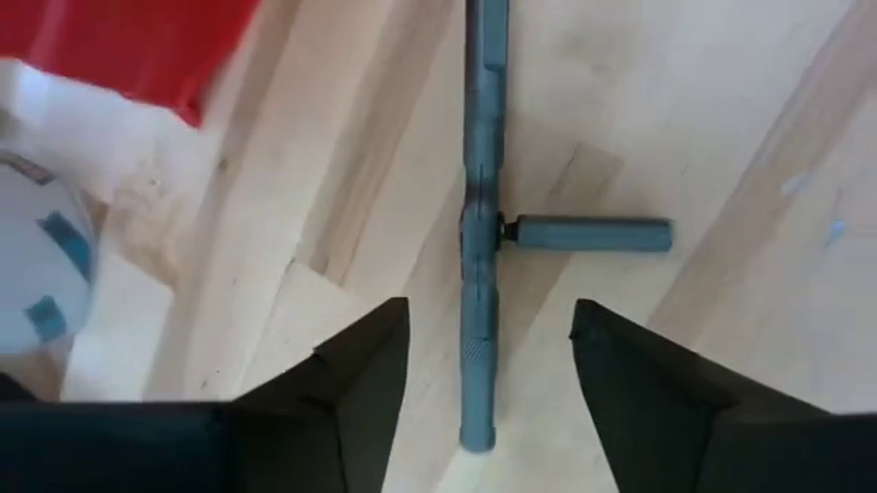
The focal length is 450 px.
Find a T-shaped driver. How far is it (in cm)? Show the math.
Pixel: (478, 234)
Opposite edges: (461, 227), (672, 229)
Size in the image = sqrt((672 - 461)^2 + (229 - 227)^2) = 211 px
Physical size ≈ 5.8 cm
Depth = focal length * physical size / size in the image = 450 * 5.8 / 211 = 12.4 cm
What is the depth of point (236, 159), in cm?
15.9
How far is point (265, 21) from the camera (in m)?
0.149
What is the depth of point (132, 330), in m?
0.181
